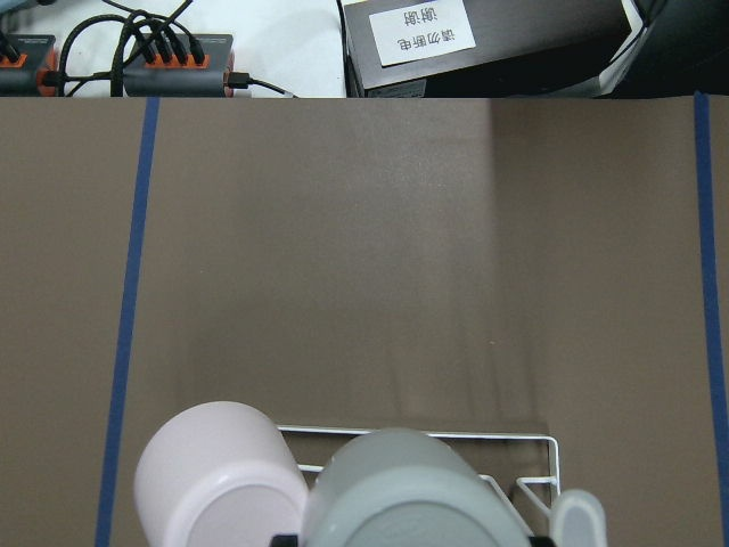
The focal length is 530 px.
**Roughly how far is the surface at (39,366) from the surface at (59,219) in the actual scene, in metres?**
I get 0.105 metres.

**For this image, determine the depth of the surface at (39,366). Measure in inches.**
Estimated at 14.2 inches.

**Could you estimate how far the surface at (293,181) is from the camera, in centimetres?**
Looks like 38.0 centimetres.

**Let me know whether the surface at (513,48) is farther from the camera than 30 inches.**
No.

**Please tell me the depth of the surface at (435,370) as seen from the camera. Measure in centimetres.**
That's 35.3 centimetres.

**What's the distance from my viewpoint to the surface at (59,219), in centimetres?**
Its depth is about 38.0 centimetres.

